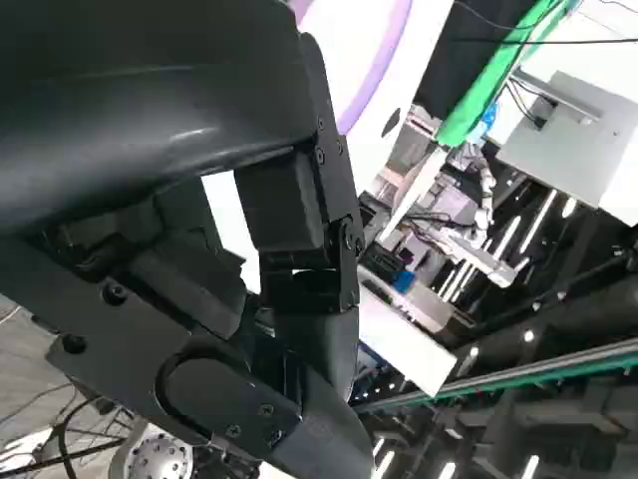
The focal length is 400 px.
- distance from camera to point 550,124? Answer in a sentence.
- Its depth is about 1.34 m.
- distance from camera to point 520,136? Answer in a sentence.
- Its depth is about 1.32 m.
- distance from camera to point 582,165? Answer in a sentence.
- Its depth is about 1.27 m.
